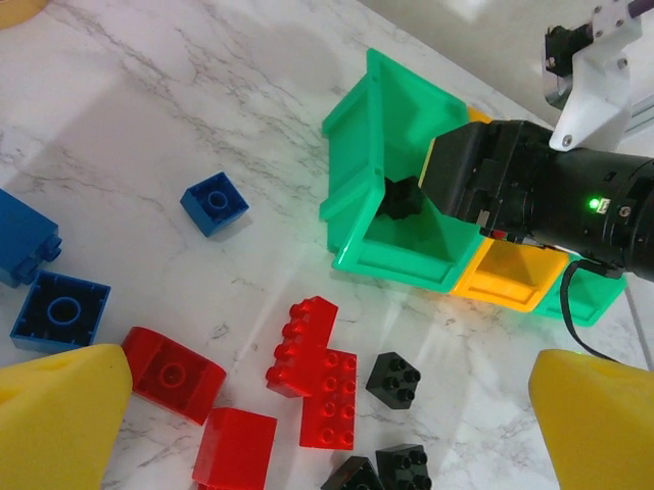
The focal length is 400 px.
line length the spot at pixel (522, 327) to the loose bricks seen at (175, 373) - 37.8 centimetres
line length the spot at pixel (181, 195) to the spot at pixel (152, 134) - 5.0 centimetres
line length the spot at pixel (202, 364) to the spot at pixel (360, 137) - 20.7 centimetres
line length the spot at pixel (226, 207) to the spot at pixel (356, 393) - 15.9 centimetres
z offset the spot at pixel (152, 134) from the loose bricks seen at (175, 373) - 6.4 centimetres
